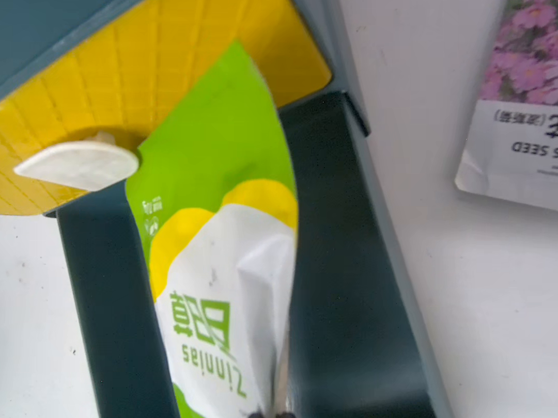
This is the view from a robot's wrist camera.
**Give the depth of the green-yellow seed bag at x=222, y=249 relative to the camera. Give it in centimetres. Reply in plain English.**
Looking through the camera, the green-yellow seed bag at x=222, y=249 is about 10.0 centimetres away.

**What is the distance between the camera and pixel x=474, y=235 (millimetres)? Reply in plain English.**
From the lens, pixel x=474, y=235 is about 178 millimetres away.

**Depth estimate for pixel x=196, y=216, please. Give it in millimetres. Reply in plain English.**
From where the picture was taken, pixel x=196, y=216 is about 111 millimetres away.

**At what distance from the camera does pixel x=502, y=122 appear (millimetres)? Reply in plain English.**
The distance between the lens and pixel x=502, y=122 is 178 millimetres.

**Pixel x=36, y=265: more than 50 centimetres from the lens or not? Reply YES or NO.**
NO.

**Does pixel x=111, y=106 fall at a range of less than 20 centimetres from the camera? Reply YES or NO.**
YES.

